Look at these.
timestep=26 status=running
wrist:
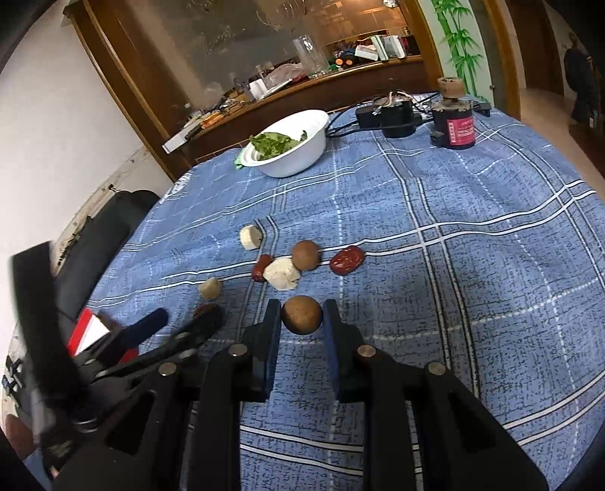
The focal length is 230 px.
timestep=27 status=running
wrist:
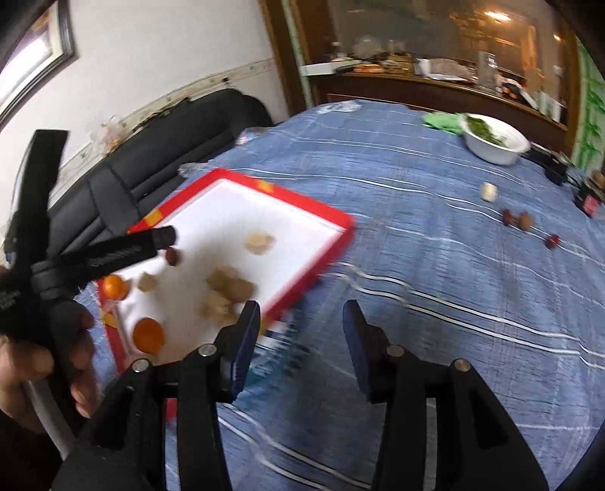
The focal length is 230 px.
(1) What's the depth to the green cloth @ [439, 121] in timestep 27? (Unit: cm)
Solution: 39.7
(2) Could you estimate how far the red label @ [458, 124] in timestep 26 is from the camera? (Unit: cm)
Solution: 19.5
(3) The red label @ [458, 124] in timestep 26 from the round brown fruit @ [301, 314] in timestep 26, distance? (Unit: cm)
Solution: 26.9
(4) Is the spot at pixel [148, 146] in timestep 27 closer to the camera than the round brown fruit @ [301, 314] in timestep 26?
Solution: no
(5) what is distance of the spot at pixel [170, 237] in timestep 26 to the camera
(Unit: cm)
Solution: 38.9
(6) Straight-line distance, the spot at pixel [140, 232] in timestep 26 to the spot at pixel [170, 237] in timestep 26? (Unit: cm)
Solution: 17.7
